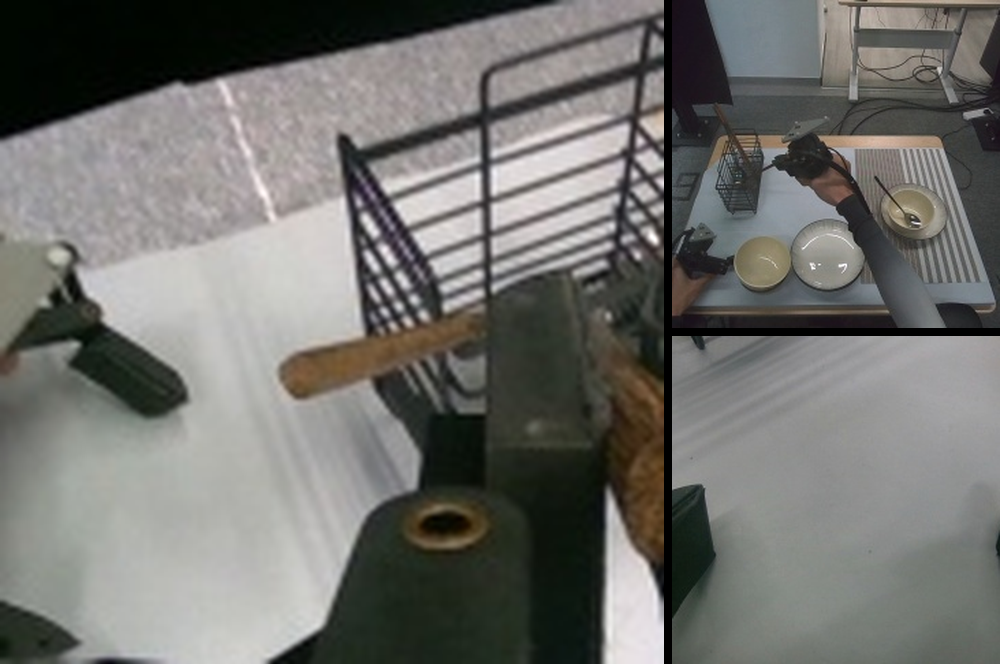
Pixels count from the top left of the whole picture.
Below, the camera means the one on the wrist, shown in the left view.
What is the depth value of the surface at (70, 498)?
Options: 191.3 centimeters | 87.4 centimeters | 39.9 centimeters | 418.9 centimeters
39.9 centimeters

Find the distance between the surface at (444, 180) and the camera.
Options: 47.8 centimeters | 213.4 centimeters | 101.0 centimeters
47.8 centimeters

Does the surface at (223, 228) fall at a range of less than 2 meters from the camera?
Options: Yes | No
Yes

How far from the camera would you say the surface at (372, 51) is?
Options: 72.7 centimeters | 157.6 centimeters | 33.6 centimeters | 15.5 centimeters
157.6 centimeters

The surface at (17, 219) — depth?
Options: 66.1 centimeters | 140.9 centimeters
140.9 centimeters

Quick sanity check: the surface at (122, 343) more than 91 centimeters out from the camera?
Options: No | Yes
No

